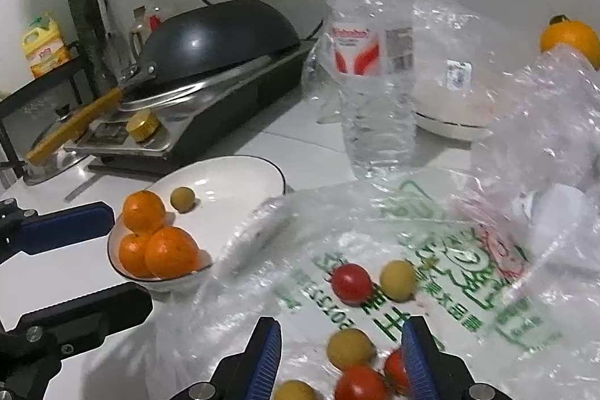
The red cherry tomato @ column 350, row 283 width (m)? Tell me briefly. Close to 0.025 m.
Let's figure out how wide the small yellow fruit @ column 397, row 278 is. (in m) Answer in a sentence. My estimate is 0.024 m.
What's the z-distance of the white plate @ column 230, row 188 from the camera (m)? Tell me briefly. Somewhere near 0.344 m.
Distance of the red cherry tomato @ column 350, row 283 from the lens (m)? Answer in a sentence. Its depth is about 0.222 m.
